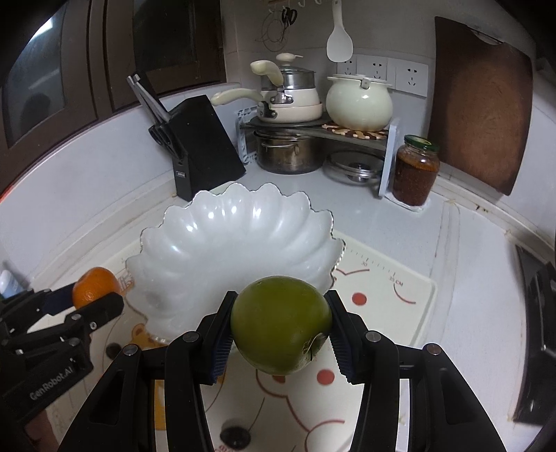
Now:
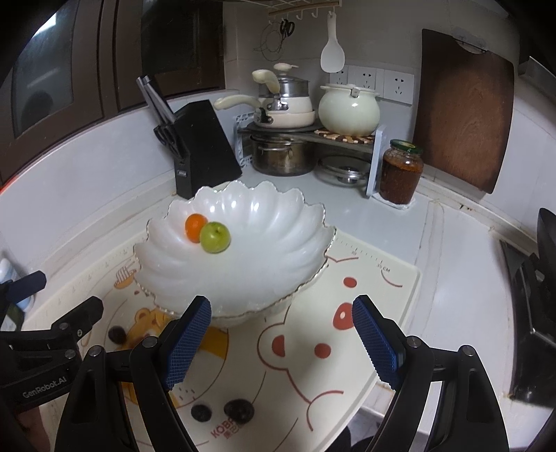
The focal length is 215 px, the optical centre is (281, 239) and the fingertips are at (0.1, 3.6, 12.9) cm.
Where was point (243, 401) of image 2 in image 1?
[239, 428]
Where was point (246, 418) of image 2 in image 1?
[242, 444]
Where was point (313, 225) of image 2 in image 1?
[320, 234]
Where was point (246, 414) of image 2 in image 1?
[242, 441]
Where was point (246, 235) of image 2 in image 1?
[247, 244]
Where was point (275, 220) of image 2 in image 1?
[278, 227]
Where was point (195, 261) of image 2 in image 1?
[192, 274]
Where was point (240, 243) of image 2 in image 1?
[241, 253]
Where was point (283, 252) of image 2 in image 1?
[286, 265]
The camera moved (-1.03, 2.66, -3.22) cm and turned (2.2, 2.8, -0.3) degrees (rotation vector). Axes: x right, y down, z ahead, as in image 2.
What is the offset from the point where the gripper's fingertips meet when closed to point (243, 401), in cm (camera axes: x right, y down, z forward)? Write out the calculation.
Match in image 1: (239, 428)
Lens distortion: too large to triangulate
Estimated depth ≈ 16.2 cm
Right of the camera ≈ -3.7 cm
Down from the camera ≈ 15.7 cm
Offset = (right, down, depth) - fingertips = (-3.7, 15.7, 16.2) - (0.1, 3.6, 12.9) = (-3.8, 12.1, 3.3) cm
If I closed now, would that point be between the fingertips? no
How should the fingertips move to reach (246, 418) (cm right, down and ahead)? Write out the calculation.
Match in image 1: (242, 444)
Lens distortion: too large to triangulate
Estimated depth ≈ 14.9 cm
Right of the camera ≈ -3.3 cm
Down from the camera ≈ 17.0 cm
Offset = (right, down, depth) - fingertips = (-3.3, 17.0, 14.9) - (0.1, 3.6, 12.9) = (-3.4, 13.4, 2.0) cm
If I closed now, would that point be between the fingertips? no
